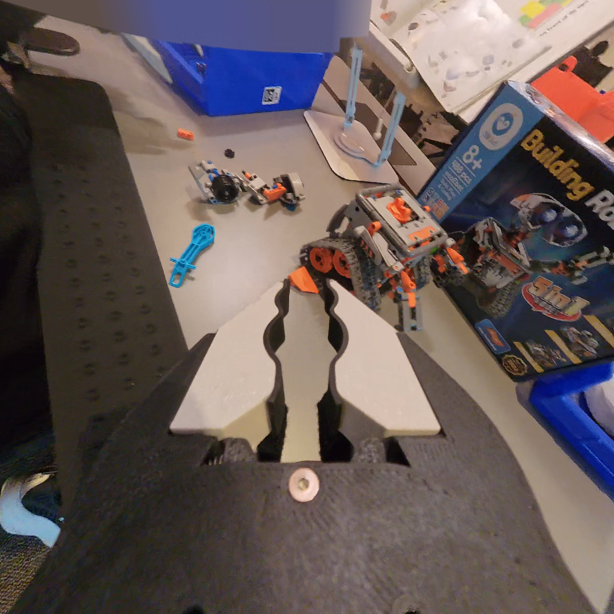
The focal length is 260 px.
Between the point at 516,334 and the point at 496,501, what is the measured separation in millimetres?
399

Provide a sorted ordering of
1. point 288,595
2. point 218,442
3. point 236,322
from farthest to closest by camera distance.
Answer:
point 236,322
point 218,442
point 288,595

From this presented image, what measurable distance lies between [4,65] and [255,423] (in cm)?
63.1

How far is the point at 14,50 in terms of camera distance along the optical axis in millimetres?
372

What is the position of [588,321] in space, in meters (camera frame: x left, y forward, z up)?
(-0.318, 0.290, -0.016)

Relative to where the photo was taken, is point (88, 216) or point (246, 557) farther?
point (88, 216)

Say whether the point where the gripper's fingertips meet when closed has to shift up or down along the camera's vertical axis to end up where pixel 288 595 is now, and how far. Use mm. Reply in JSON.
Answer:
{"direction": "down", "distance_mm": 57}

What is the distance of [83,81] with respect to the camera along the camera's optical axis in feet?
1.20

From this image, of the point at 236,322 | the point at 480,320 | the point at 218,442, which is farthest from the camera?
the point at 480,320

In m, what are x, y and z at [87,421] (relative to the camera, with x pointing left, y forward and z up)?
(0.163, 0.191, -0.085)

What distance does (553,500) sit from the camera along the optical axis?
30.8cm

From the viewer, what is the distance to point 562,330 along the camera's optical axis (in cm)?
31.3

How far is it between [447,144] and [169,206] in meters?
2.81

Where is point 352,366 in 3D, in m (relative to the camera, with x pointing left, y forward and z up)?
(-0.014, 0.080, -0.018)

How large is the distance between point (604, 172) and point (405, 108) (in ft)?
8.95

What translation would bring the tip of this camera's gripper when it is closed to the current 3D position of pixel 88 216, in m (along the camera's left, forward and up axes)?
(0.228, 0.116, 0.080)

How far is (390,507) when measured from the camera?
4.6cm

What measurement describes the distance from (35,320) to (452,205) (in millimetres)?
522

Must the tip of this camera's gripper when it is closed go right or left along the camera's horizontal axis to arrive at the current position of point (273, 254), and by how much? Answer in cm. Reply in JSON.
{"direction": "left", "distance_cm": 4.6}

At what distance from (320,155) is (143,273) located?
417 millimetres

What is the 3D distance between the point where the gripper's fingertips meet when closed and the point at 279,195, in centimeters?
28.5

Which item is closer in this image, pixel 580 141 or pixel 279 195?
pixel 580 141

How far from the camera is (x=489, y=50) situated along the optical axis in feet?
1.12

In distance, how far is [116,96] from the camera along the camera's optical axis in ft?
1.32

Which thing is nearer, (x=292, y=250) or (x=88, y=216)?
(x=88, y=216)

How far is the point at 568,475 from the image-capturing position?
1.092 ft

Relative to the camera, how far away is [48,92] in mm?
332
